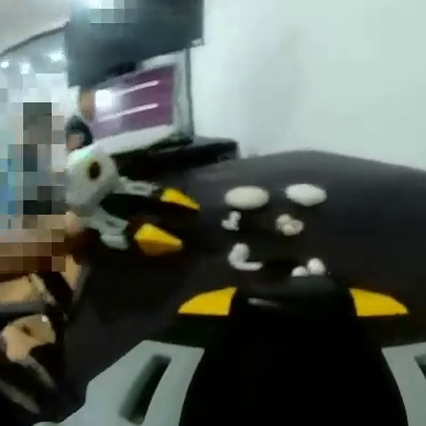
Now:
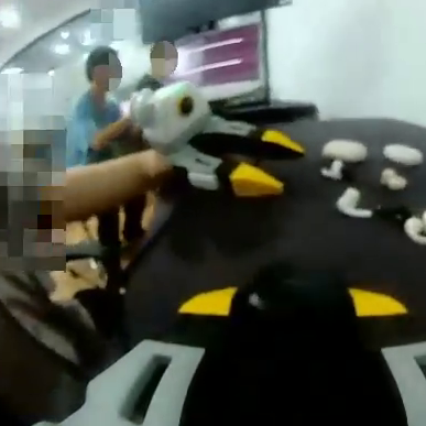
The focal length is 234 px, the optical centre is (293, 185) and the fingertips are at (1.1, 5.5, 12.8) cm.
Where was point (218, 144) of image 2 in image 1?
[126, 204]
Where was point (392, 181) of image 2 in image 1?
[286, 227]
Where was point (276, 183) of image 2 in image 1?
[175, 240]
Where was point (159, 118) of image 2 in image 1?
[72, 182]
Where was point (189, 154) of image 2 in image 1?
[100, 216]
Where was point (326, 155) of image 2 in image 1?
[228, 205]
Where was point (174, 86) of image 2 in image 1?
[84, 150]
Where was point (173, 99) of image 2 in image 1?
[83, 164]
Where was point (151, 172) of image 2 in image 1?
[69, 234]
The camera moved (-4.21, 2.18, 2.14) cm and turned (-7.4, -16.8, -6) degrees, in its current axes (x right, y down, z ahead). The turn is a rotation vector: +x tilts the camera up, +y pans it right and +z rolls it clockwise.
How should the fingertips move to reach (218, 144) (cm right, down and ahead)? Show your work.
In image 1: (126, 204)
Lens distortion: too large to triangulate
Depth ≈ 26.2 cm
Right of the camera ≈ -8.8 cm
Down from the camera ≈ -4.8 cm
Offset = (right, down, depth) − fingertips = (-8.8, -4.8, 26.2) − (1.1, 5.5, 12.8) = (-9.9, -10.3, 13.4) cm
Would closing now pinch that exact spot? no
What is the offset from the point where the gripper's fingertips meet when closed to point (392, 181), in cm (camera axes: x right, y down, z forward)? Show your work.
In image 1: (286, 227)
Lens distortion: too large to triangulate
Depth ≈ 23.9 cm
Right of the camera ≈ 10.8 cm
Down from the camera ≈ -0.5 cm
Offset = (right, down, depth) − fingertips = (10.8, -0.5, 23.9) − (1.1, 5.5, 12.8) = (9.7, -6.0, 11.1) cm
Would closing now pinch that exact spot? no
